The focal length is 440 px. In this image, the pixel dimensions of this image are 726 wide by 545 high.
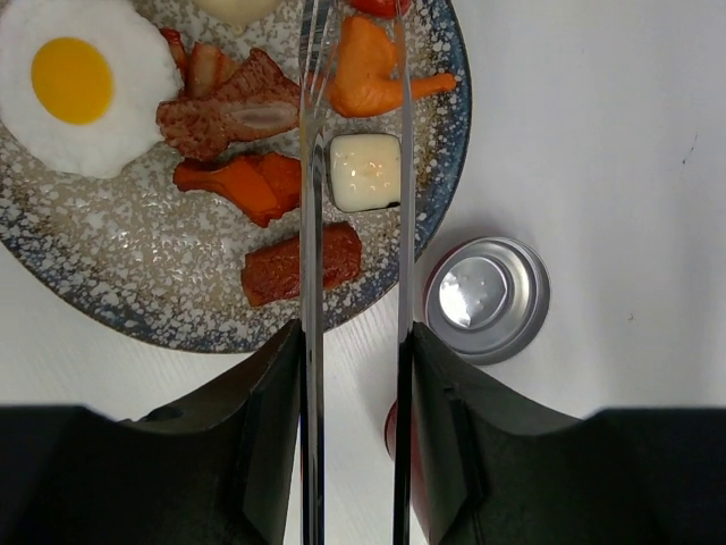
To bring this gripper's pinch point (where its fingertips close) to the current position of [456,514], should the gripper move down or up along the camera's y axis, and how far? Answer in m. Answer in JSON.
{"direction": "down", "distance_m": 0.024}

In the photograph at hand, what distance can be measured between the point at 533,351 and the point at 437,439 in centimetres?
25.9

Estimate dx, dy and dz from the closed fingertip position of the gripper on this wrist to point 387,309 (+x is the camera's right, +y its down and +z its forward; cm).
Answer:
(1.7, 0.3, 15.2)

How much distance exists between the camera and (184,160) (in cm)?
24.1

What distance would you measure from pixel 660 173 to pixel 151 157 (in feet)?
1.124

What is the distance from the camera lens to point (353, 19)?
23.2 cm

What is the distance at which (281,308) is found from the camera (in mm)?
275

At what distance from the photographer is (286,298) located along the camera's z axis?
0.857ft

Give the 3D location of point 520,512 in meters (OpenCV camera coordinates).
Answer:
(0.020, 0.030, 0.056)

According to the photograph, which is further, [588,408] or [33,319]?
[588,408]

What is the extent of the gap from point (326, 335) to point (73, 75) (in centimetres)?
19.8

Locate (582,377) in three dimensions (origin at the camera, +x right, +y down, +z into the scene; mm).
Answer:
(172, 80, 346)

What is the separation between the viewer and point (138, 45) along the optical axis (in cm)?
21.0

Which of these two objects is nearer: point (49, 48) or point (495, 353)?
point (49, 48)

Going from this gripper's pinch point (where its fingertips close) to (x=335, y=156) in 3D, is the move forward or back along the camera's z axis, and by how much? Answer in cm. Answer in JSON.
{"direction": "forward", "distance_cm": 9.2}

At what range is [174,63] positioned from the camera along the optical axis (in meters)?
0.215

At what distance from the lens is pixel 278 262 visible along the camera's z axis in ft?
0.825

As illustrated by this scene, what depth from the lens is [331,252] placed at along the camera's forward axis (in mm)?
261

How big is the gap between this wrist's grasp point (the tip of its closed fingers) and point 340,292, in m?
0.130

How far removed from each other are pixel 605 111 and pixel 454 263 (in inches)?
5.80

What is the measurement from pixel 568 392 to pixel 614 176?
0.548 feet

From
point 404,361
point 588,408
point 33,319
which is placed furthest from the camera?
point 588,408

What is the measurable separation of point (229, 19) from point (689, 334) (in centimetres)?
40.2

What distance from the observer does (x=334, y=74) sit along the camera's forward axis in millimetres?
237

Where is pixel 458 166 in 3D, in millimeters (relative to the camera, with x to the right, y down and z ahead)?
(57, -67, 268)

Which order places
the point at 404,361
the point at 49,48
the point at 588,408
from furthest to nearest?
the point at 588,408
the point at 49,48
the point at 404,361
